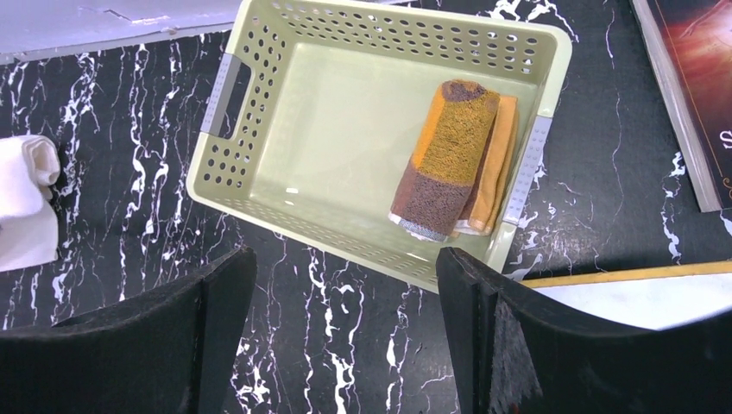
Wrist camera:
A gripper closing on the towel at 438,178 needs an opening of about 5.5 cm.
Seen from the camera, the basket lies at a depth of 40.9 cm.
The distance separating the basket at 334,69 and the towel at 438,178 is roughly 19.2 cm.
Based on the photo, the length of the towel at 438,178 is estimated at 13.0 cm.
